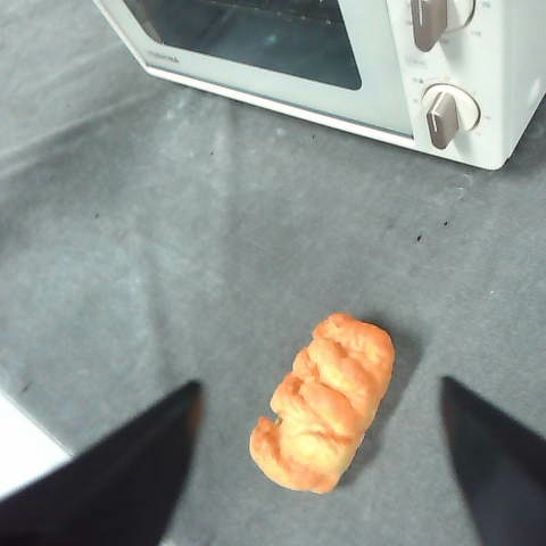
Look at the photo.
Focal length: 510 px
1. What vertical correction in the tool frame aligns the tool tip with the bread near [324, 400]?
10.4 cm down
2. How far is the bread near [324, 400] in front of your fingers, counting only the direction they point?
14.4 cm
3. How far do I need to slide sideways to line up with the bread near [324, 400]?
0.3 cm right
